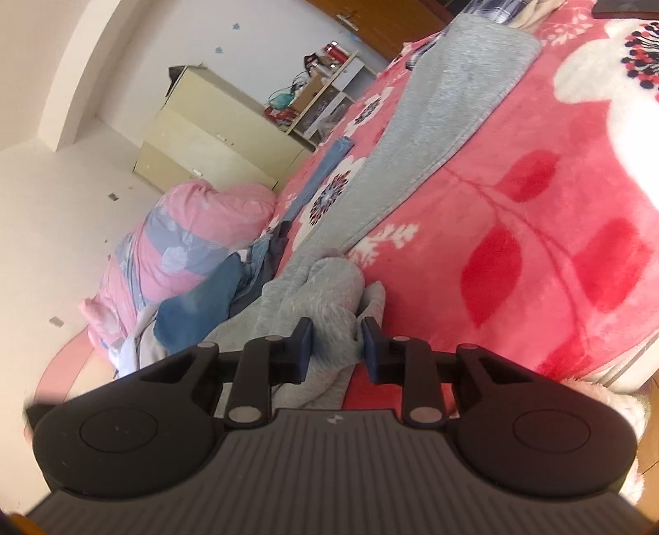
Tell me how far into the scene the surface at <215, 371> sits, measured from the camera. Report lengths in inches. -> 4 in
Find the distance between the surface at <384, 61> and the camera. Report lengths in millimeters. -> 2151 mm
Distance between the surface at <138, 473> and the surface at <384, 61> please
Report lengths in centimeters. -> 288 cm
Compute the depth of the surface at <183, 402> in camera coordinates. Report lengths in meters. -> 0.06 m
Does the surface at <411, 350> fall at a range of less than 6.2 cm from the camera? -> no
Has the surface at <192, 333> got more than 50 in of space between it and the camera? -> no
